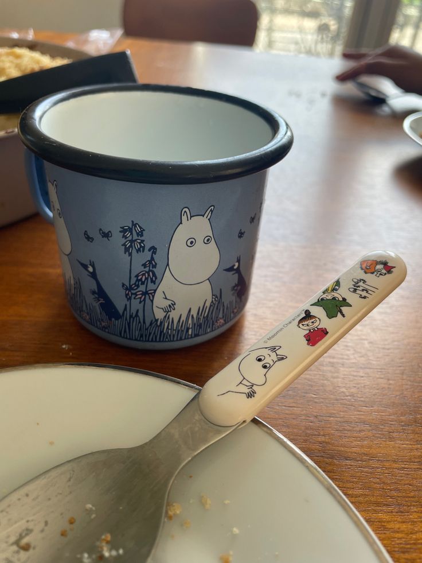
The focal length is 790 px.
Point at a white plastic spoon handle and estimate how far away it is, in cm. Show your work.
Position in the image: (300, 340)
Endpoints: (206, 418), (400, 257)
Apparent span = √((400 - 206)² + (418 - 257)²) = 252 px
True span ≈ 7.3 cm
Depth = focal length · true span / apparent span = 790 · 7.3 / 252 = 22.9 cm
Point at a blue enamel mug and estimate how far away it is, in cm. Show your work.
Position in the image: (152, 204)
Endpoints: (124, 84), (186, 344)
Apparent span = √((186 - 124)² + (344 - 84)²) = 267 px
True span ≈ 8.4 cm
Depth = focal length · true span / apparent span = 790 · 8.4 / 267 = 24.9 cm
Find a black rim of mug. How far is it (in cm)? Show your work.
Position in the image: (153, 166)
Endpoints: (20, 136), (289, 150)
Apparent span = √((289 - 20)² + (150 - 136)²) = 269 px
True span ≈ 7.7 cm
Depth = focal length · true span / apparent span = 790 · 7.7 / 269 = 22.6 cm
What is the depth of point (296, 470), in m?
0.21
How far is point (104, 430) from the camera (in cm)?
22.3
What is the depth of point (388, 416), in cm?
24.8
